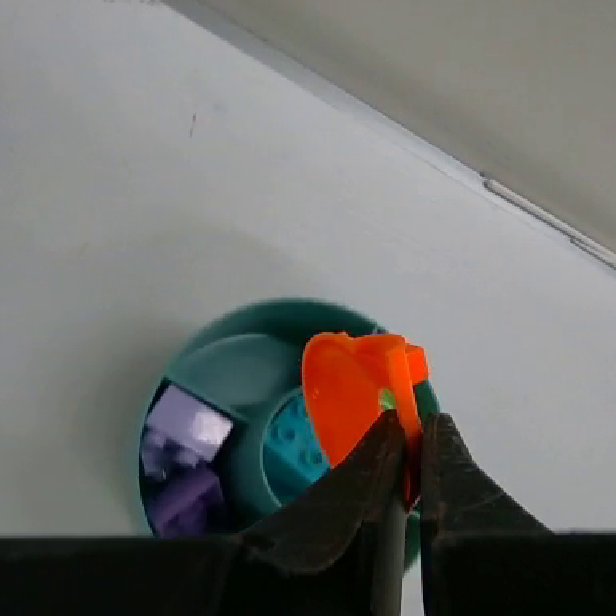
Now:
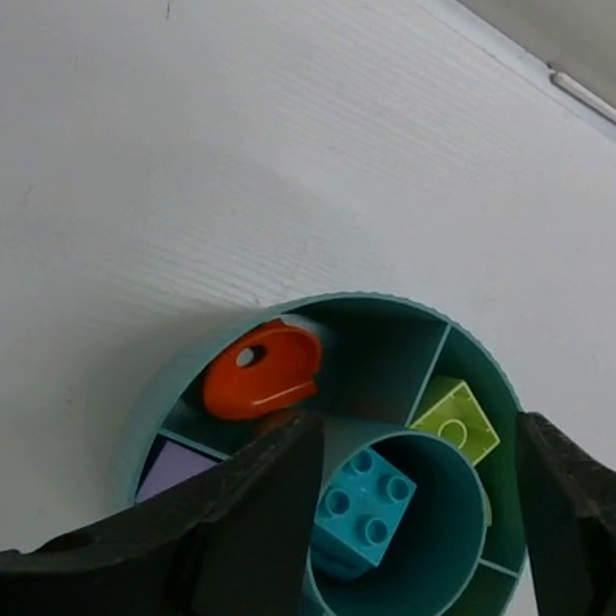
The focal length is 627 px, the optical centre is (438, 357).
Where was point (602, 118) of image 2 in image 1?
[528, 214]
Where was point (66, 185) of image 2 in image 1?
[111, 242]
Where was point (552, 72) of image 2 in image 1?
[485, 180]
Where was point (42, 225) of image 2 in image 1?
[92, 268]
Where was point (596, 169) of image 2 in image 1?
[523, 251]
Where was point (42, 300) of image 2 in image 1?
[86, 320]
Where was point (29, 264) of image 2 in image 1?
[80, 294]
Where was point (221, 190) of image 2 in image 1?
[221, 251]
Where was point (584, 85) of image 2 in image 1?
[513, 190]
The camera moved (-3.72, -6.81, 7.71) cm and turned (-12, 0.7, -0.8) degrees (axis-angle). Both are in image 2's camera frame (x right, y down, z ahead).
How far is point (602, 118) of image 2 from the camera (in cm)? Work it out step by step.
In image 1: (528, 214)
Lens distortion: small
Without the rotation = (528, 214) rotated by (12, -0.7, 0.8) degrees = (530, 68)
Shift in x = 530 - 602 = -72 px
Pixels from centre = 530 - 438 = 92 px
Depth = (focal length * move right - pixels from centre * move ahead) / shift = (627 * (-3.72) - 92 * 7.71) / (-72) = (-2332.44 - 709.32) / (-72) = -3041.76 / (-72) = 42.2 cm
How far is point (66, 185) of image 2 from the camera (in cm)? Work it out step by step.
In image 1: (111, 242)
Lens distortion: small
Without the rotation = (111, 242) rotated by (12, -0.7, 0.8) degrees = (82, 92)
Shift in y = 92 - 185 = -93 px
Pixels from centre = 92 - 357 = -265 px
Depth = (focal length * move down - pixels from centre * move ahead) / shift = (627 * (-6.81) - (-265) * 7.71) / (-93) = (-4269.87 - (-2043.15)) / (-93) = -2226.72 / (-93) = 23.9 cm
